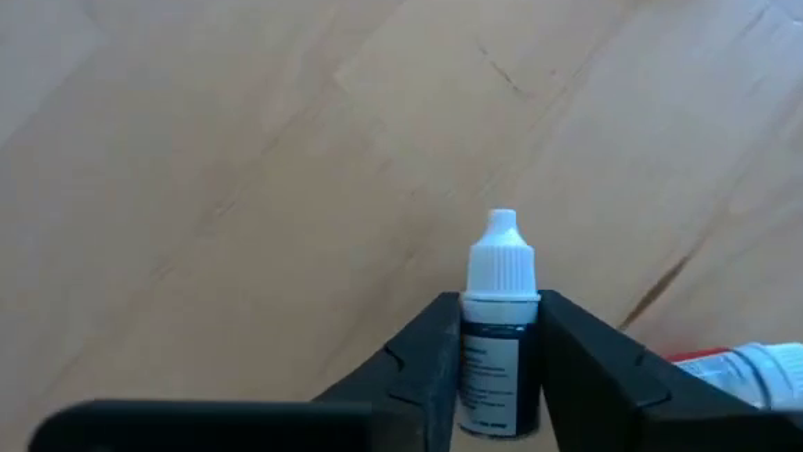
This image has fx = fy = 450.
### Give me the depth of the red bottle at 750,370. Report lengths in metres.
0.100 m

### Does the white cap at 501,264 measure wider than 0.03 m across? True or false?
false

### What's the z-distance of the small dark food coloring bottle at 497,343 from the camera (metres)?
0.094 m

